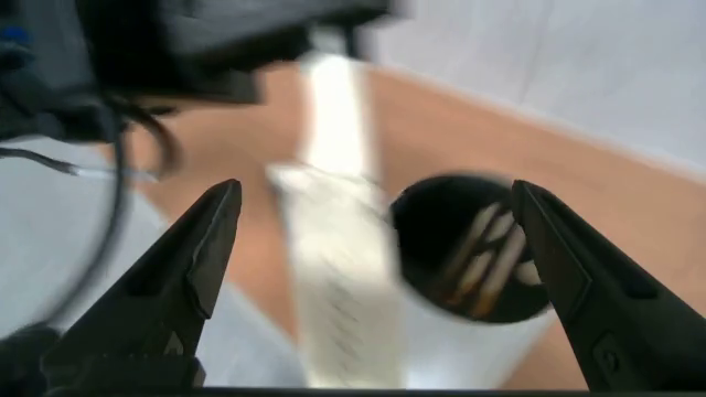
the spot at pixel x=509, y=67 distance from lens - 653 mm
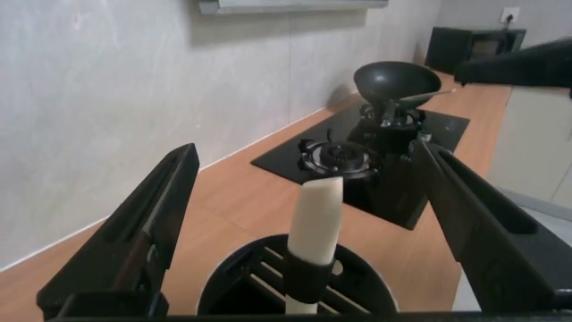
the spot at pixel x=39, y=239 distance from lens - 480 mm
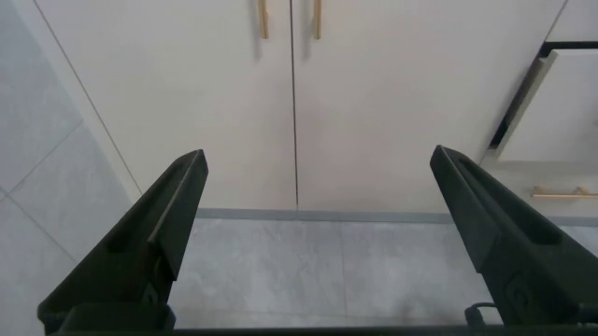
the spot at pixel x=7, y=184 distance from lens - 466 mm
